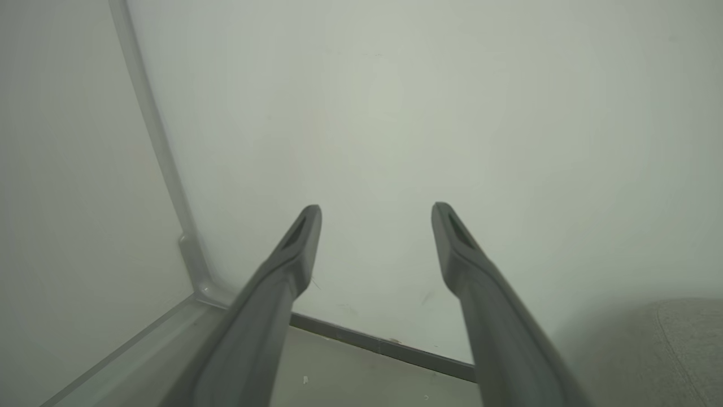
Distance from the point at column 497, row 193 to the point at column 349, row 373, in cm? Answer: The distance is about 48.6 cm.
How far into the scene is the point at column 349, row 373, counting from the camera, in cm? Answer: The camera is 59.7 cm from the point at column 349, row 373.
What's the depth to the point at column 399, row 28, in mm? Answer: I'd say 359 mm.
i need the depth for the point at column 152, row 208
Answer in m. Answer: Roughly 0.616 m from the viewpoint.
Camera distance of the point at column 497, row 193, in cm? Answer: I'd say 39.3 cm.
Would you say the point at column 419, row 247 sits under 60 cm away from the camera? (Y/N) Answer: Y
